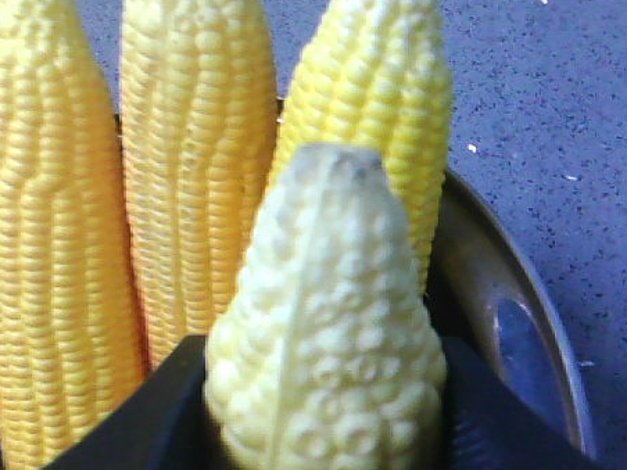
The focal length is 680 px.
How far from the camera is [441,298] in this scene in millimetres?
183

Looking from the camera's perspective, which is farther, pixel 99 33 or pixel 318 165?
pixel 99 33

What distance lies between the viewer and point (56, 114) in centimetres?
19.9

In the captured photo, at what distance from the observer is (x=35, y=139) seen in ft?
0.65

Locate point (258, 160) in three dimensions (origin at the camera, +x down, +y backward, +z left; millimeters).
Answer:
(-20, -188, 15)

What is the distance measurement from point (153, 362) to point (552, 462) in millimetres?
174

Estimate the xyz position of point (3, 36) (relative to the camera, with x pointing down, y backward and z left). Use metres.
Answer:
(-0.057, -0.199, 0.089)

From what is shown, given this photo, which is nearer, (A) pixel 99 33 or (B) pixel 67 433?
(B) pixel 67 433

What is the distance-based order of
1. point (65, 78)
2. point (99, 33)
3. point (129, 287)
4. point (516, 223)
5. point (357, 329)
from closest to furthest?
point (357, 329), point (65, 78), point (129, 287), point (516, 223), point (99, 33)

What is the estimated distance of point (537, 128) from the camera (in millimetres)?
369

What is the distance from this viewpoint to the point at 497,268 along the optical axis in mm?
179

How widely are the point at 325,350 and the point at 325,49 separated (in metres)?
0.08

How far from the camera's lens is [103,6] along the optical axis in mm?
548

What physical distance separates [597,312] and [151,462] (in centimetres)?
26.8

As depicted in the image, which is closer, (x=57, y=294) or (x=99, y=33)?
(x=57, y=294)

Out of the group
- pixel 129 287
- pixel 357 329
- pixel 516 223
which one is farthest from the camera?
pixel 516 223

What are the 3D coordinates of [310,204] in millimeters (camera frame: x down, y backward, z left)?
(-4, -94, 0)

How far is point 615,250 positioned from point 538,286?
0.559 feet

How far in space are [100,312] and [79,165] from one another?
0.05m

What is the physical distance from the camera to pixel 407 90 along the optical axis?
0.15 meters

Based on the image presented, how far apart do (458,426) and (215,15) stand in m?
0.12

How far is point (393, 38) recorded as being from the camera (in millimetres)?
148

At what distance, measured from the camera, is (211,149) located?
0.598 ft
